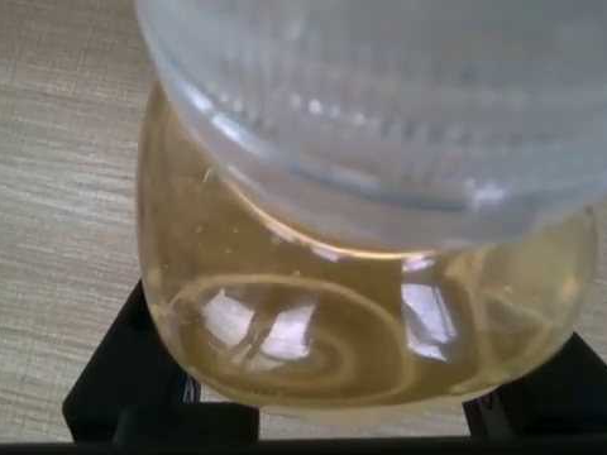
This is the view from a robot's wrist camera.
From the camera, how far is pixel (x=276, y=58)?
8.4 in
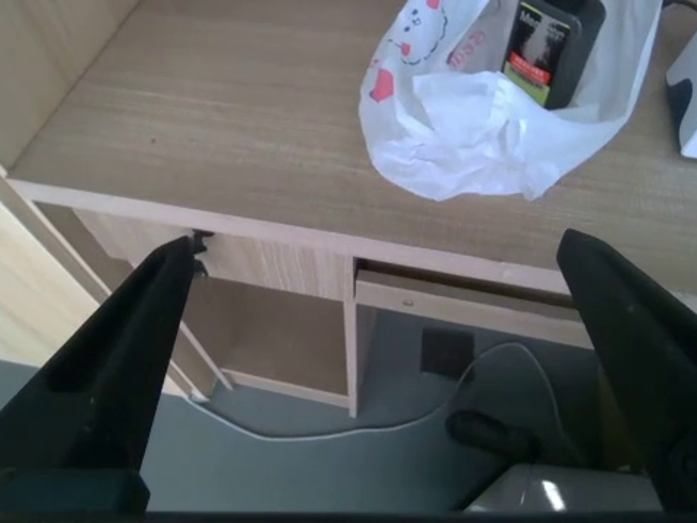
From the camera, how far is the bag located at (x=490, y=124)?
10.6 in
